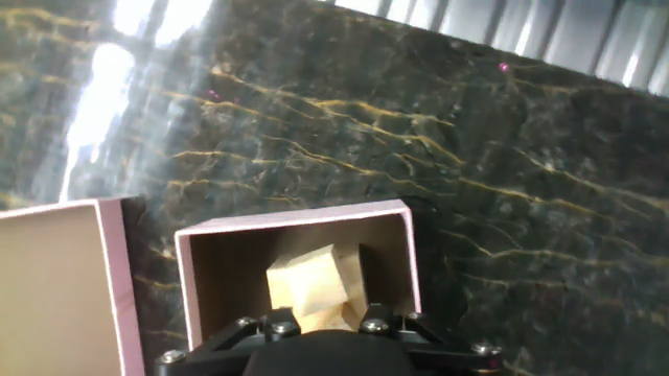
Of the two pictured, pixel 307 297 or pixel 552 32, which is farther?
pixel 552 32

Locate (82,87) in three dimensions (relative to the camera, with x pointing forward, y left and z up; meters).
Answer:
(0.366, 0.197, 0.074)

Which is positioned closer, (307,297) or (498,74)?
(307,297)

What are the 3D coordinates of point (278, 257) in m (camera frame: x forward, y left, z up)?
(0.352, 0.044, -0.055)

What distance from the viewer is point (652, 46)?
0.341m

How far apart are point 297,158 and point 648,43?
0.269 m

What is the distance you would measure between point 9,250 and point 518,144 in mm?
399

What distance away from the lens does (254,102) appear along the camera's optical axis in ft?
1.176

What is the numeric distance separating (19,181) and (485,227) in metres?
0.361

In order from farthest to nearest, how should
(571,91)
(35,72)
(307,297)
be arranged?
(35,72) → (571,91) → (307,297)

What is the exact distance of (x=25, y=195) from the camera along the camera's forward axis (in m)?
0.370

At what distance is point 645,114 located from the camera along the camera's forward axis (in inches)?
13.45

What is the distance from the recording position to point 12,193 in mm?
371

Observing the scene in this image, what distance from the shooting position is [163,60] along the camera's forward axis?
0.362 metres

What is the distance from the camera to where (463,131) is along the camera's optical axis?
0.350 metres

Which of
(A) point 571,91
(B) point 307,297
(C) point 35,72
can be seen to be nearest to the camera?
(B) point 307,297

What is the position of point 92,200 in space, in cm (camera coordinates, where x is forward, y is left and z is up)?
(33.2, 17.1, -1.2)

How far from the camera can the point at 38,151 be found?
370 mm

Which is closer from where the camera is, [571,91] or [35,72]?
[571,91]

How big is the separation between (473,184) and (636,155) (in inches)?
4.62

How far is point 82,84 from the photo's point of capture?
1.201 ft

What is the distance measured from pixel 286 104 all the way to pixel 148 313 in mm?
194

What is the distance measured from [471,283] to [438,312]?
3.3cm
